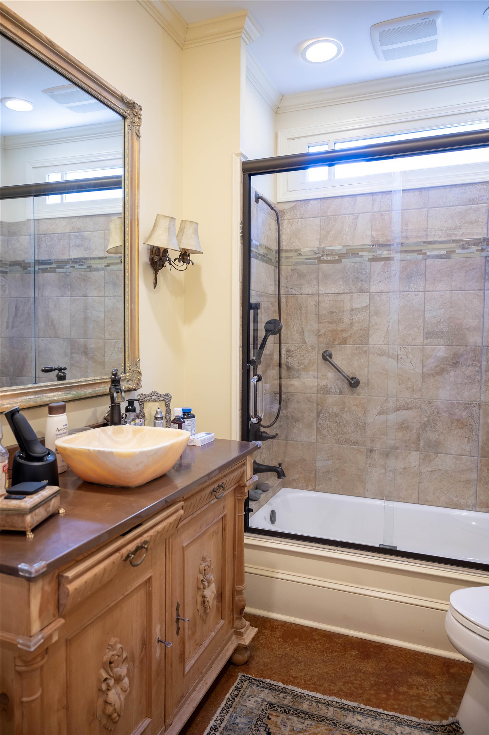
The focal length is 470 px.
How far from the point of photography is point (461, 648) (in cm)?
150

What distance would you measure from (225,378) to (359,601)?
4.00 feet

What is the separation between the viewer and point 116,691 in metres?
1.13

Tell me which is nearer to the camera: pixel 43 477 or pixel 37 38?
pixel 43 477

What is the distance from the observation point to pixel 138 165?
2.01 meters

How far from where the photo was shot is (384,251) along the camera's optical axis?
2.70 meters

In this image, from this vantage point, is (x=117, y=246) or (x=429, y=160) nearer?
(x=117, y=246)

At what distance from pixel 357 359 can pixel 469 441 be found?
29.9 inches

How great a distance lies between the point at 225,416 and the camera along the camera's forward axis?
2484mm

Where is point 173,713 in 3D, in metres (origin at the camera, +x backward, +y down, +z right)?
(-1.41, 1.03, -0.21)

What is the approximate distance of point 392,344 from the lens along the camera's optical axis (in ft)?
8.91

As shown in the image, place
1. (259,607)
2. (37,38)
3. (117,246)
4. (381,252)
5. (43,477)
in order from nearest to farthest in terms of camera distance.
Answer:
(43,477), (37,38), (117,246), (259,607), (381,252)

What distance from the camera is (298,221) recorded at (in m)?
2.84

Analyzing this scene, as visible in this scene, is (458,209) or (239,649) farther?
(458,209)

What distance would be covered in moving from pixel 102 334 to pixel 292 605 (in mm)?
1522

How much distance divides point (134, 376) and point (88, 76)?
3.75 ft

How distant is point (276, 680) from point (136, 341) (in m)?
1.45

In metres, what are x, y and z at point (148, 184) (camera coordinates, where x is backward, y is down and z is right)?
(-2.16, -0.84, -0.44)

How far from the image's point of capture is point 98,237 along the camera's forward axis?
1792 mm

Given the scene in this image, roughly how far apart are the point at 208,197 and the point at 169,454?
1597 mm

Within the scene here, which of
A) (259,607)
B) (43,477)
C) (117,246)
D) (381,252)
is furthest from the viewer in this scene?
(381,252)

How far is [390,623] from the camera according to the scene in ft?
6.81

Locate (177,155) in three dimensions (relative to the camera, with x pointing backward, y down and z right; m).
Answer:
(-2.45, -1.10, -0.34)
